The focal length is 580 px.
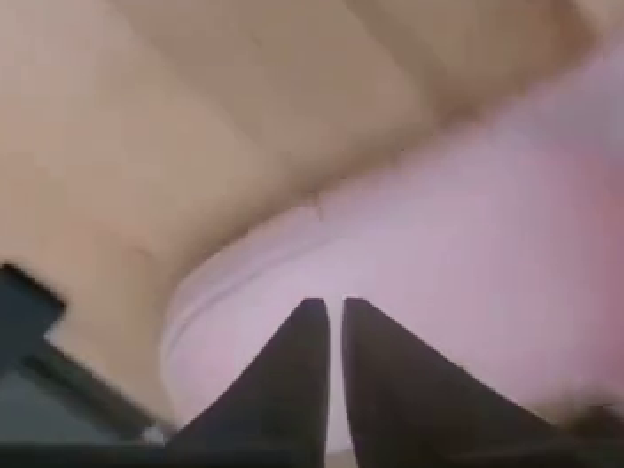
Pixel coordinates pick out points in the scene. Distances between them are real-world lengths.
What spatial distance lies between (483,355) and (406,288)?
0.137 ft

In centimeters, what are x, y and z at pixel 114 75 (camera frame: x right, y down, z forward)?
(-5.5, -4.4, 15.7)

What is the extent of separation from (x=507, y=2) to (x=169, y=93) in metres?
0.094

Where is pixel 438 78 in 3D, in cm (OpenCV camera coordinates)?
(3.5, -4.3, 16.0)

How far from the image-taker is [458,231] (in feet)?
0.606

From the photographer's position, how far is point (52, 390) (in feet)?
0.686

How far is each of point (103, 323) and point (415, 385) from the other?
15.1 cm

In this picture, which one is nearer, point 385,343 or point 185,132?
point 385,343

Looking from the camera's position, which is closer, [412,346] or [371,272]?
[412,346]

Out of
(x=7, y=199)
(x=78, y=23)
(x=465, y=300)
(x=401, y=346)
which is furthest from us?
(x=465, y=300)

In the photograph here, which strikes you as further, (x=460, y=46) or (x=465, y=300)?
(x=465, y=300)

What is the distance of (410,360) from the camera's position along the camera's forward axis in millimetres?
81

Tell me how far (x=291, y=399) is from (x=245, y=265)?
0.116 metres

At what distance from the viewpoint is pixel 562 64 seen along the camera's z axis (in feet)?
0.524

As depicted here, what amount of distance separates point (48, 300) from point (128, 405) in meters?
0.053

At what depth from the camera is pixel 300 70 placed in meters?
0.158

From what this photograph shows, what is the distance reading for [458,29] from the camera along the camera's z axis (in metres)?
0.154

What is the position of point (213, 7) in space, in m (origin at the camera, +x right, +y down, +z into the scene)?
(-0.026, -0.059, 0.149)

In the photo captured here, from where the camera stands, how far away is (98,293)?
0.628ft

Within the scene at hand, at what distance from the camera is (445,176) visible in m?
0.175

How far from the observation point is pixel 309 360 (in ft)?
0.263

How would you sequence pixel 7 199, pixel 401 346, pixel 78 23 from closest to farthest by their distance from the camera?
pixel 401 346 → pixel 78 23 → pixel 7 199

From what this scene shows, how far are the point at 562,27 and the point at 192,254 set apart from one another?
126 mm
